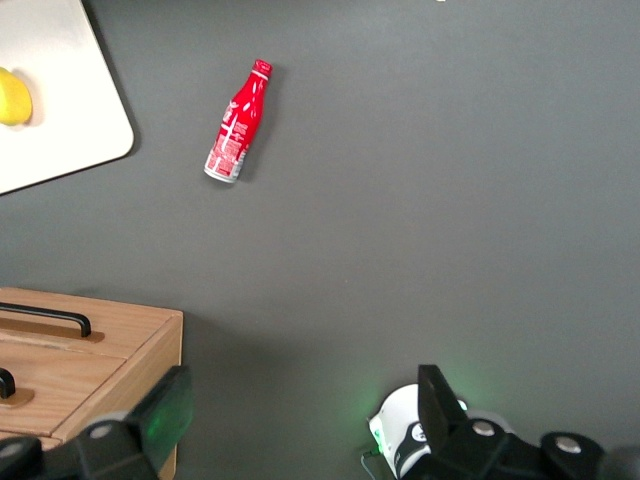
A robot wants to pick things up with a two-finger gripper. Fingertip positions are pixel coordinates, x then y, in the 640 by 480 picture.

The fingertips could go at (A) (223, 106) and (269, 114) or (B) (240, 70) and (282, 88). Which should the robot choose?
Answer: A

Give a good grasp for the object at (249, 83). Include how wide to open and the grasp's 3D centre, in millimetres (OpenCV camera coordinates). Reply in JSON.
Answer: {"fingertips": [[222, 112], [264, 131]], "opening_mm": 70, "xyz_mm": [-125, -183, 594]}

